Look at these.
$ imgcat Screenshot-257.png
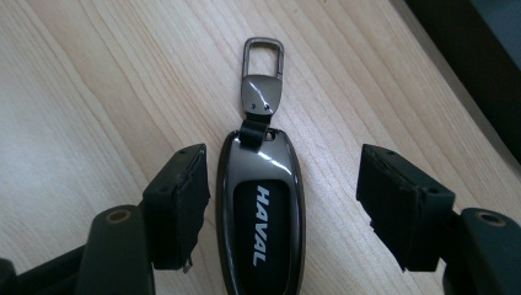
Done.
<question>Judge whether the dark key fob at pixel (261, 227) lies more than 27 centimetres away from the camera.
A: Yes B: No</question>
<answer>B</answer>
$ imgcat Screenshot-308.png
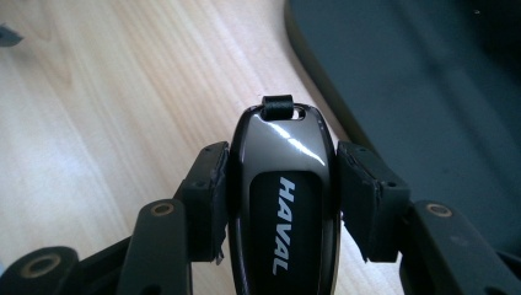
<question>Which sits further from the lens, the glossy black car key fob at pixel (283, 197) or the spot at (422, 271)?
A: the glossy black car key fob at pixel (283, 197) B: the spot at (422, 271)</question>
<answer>A</answer>
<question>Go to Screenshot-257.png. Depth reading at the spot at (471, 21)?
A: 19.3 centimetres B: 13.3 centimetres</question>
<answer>B</answer>
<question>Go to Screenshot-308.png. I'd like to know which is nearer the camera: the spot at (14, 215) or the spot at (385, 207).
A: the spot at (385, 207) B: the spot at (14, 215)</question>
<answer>A</answer>
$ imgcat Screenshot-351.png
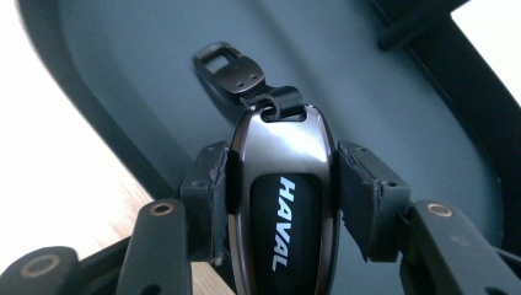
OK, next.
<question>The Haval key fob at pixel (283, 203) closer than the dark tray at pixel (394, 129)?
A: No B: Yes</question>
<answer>B</answer>
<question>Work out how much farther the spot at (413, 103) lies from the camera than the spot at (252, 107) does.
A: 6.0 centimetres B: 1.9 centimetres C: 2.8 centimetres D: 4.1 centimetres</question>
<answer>A</answer>
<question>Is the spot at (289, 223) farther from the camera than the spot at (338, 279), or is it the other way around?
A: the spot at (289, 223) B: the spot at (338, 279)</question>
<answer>B</answer>
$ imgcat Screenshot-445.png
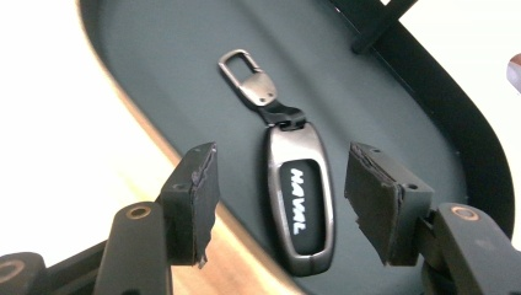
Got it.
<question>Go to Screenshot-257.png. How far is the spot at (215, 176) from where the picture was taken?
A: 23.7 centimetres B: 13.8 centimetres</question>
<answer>B</answer>
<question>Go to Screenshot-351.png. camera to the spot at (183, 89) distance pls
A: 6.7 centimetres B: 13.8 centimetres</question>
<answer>B</answer>
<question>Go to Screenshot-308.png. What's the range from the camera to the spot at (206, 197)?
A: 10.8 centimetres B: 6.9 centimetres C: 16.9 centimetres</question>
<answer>B</answer>
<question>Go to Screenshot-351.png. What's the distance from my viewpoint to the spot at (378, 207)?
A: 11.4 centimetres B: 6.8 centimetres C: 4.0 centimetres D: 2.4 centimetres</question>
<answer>B</answer>
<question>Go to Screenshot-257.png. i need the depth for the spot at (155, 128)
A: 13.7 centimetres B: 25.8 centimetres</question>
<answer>A</answer>
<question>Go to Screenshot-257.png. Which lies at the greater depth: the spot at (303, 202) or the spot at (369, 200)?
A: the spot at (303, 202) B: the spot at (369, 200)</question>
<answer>A</answer>
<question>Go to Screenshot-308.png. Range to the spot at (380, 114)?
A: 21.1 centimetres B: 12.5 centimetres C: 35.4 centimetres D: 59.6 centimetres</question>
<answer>A</answer>
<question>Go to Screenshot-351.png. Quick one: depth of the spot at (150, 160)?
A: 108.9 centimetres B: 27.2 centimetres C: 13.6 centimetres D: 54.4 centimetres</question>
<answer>C</answer>
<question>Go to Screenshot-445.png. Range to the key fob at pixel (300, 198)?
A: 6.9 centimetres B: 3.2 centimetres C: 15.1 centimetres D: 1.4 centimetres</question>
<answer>C</answer>
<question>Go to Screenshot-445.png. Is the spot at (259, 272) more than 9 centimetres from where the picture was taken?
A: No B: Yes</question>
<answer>B</answer>
